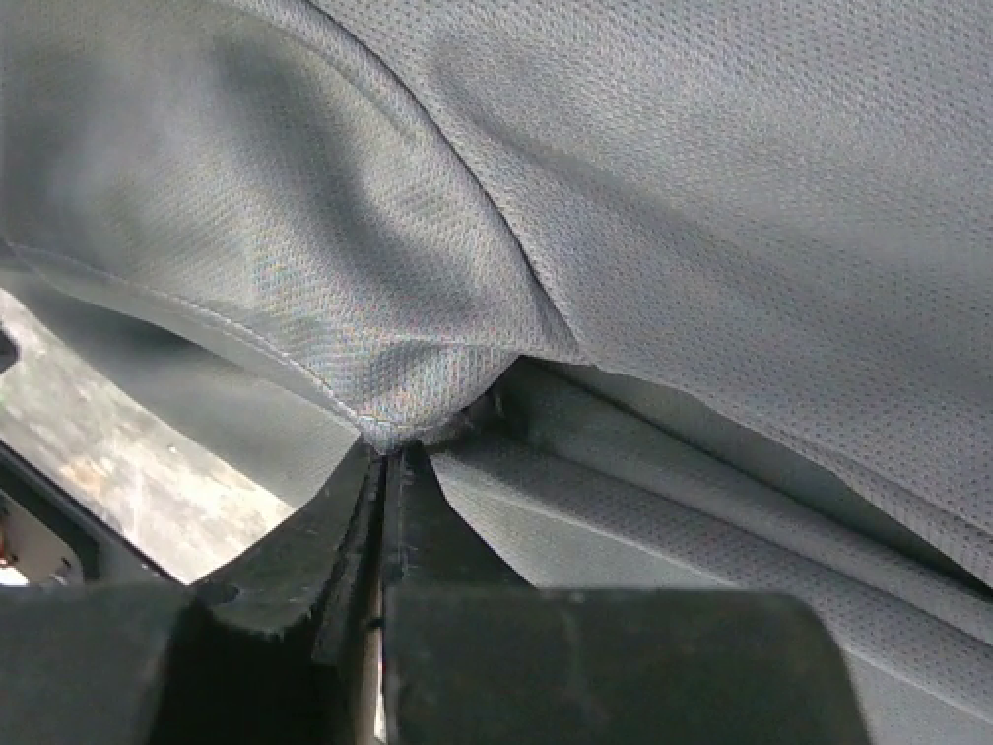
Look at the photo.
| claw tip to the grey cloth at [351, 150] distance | 5.7cm |
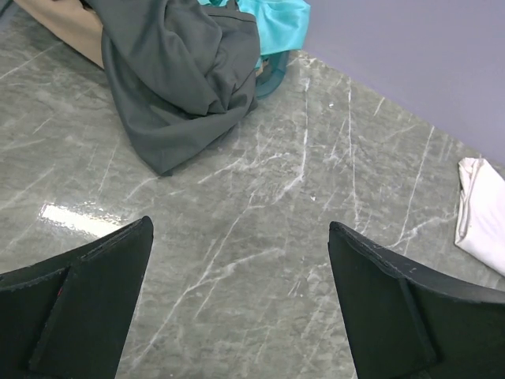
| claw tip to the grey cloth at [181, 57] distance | 26.3cm |
